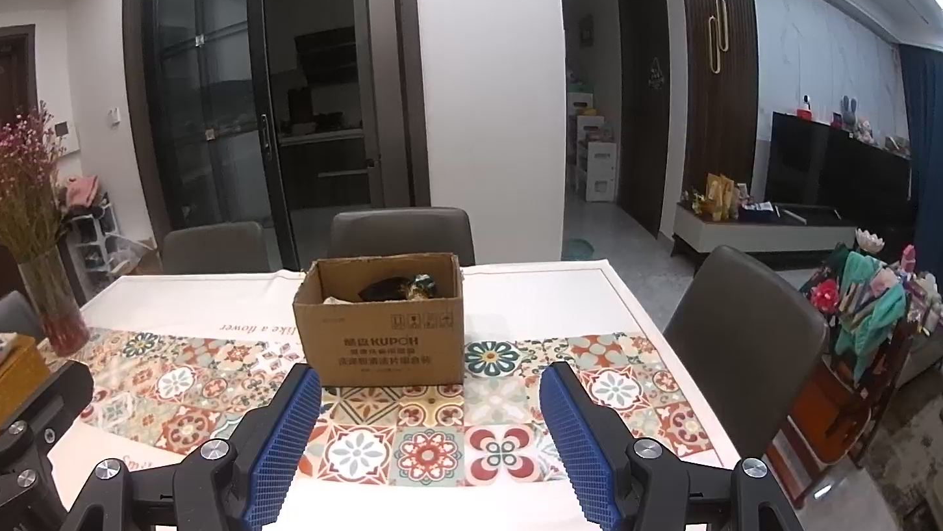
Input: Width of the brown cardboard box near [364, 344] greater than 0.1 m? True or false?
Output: true
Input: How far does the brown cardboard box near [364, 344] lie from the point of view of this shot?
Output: about 0.536 m
